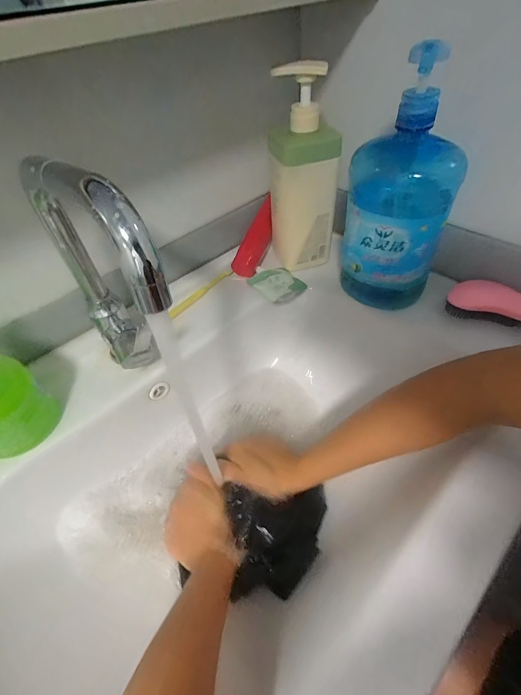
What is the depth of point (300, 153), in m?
0.408
